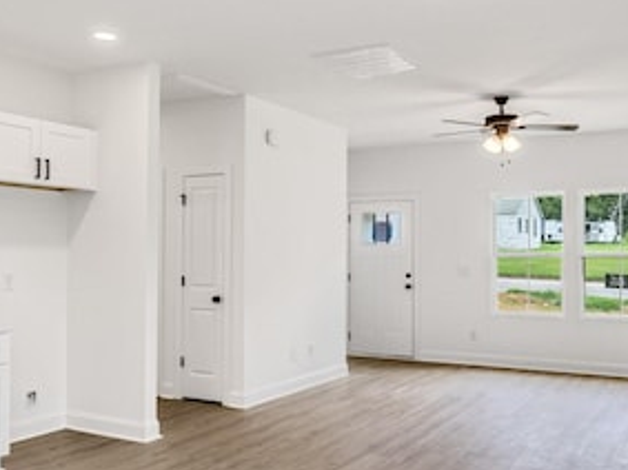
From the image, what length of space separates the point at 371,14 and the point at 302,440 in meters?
2.87

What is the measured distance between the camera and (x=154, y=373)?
516cm

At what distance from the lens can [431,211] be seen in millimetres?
9027

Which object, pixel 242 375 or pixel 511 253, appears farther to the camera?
pixel 511 253

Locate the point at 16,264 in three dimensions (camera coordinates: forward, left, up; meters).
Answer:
(5.10, 2.04, -0.21)

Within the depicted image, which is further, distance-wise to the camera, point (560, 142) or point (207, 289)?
point (560, 142)

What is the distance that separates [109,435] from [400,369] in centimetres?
399

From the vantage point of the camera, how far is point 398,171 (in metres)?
9.26

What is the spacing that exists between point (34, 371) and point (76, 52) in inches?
88.3

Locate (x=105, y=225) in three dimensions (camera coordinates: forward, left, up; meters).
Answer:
(5.29, 1.49, 0.07)

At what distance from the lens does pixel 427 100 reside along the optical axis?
6476 mm

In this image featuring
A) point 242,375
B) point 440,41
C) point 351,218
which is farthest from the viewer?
point 351,218

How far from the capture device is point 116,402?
5.22 meters

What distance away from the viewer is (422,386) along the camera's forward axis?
7256mm

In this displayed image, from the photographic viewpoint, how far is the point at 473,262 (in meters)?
8.77

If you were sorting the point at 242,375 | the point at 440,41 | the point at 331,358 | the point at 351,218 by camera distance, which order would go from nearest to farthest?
the point at 440,41 → the point at 242,375 → the point at 331,358 → the point at 351,218

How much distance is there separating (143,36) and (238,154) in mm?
1791

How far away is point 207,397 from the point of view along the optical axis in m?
6.36

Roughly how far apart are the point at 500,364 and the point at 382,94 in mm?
3861

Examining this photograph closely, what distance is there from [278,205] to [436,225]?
293cm

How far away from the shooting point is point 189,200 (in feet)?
21.4

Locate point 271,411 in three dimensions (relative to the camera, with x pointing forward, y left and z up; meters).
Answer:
(6.06, 0.34, -1.45)

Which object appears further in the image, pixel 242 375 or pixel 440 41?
pixel 242 375
